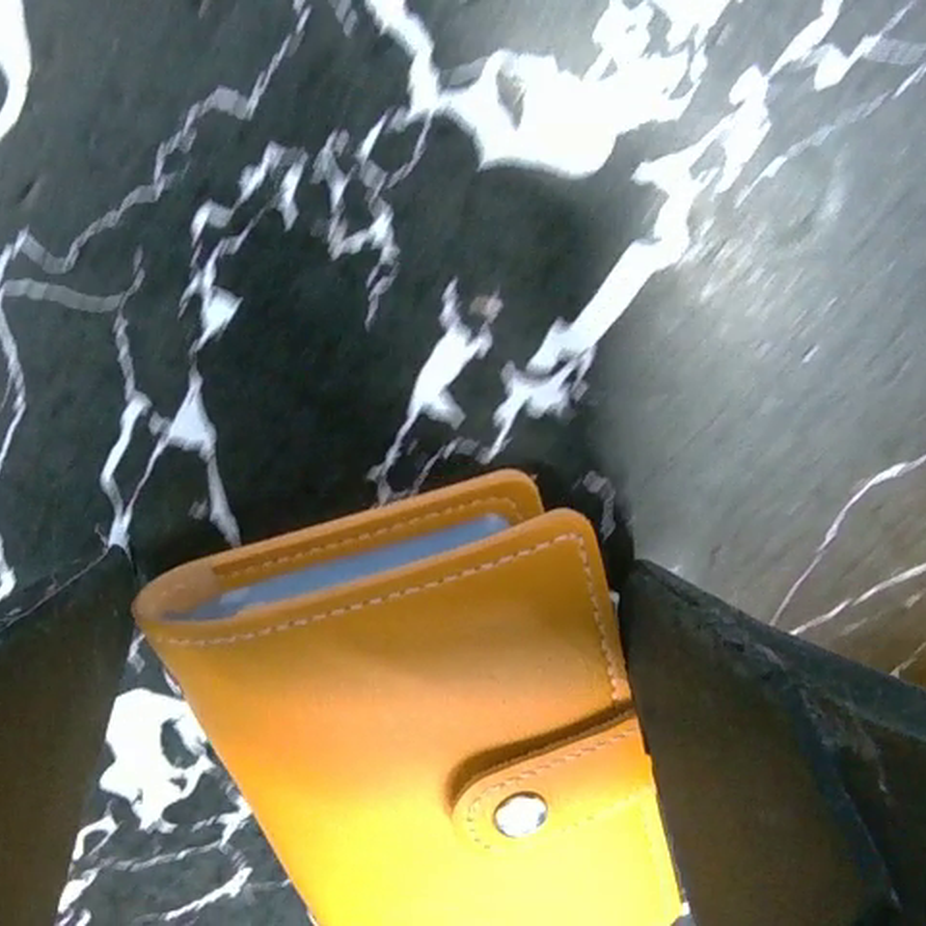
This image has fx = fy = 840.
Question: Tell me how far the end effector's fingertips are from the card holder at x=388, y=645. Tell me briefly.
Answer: The Euclidean distance from the gripper fingertips to the card holder at x=388, y=645 is 2.0 centimetres.

